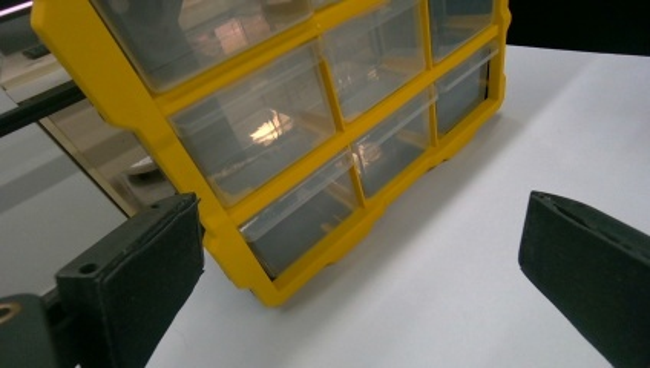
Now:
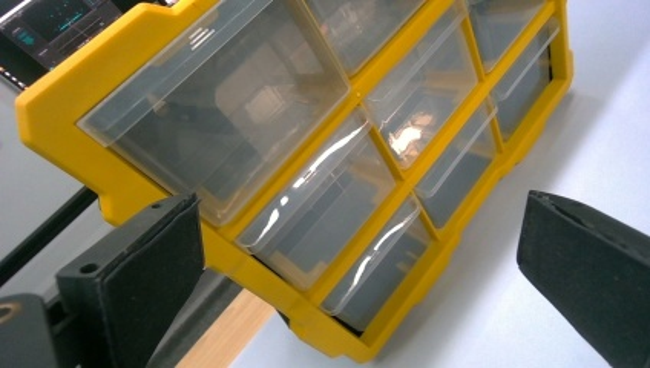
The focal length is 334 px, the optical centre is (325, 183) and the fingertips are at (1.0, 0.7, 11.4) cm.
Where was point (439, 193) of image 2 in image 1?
[373, 165]
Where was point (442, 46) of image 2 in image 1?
[401, 16]
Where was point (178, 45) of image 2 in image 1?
out of view
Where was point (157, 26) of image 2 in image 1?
out of view
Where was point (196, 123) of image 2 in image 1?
out of view
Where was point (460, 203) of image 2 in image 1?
[391, 181]
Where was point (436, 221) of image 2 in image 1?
[366, 190]
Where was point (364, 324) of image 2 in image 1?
[278, 271]
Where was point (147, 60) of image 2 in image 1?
out of view
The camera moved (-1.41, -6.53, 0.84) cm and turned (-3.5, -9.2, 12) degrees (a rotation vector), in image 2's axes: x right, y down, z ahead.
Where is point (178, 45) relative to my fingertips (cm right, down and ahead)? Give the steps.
Match in image 1: out of view, so can't triangulate
Depth by eye ≈ 14.2 cm
Right of the camera = (x - centre x) · depth / focal length = (178 - 325) · 14.2 / 334 = -6.2 cm
Down from the camera = (y - centre y) · depth / focal length = (45 - 183) · 14.2 / 334 = -5.9 cm
Offset = (right, down, depth) - fingertips = (-6.2, -5.9, 14.2) - (1.0, 0.7, 11.4) = (-7.2, -6.6, 2.8) cm
Between the fingers? no
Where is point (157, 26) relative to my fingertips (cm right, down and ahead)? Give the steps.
Match in image 1: out of view, so can't triangulate
Depth by eye ≈ 13.6 cm
Right of the camera ≈ -7.0 cm
Down from the camera ≈ -6.5 cm
Offset = (right, down, depth) - fingertips = (-7.0, -6.5, 13.6) - (1.0, 0.7, 11.4) = (-8.0, -7.2, 2.2) cm
Between the fingers? no
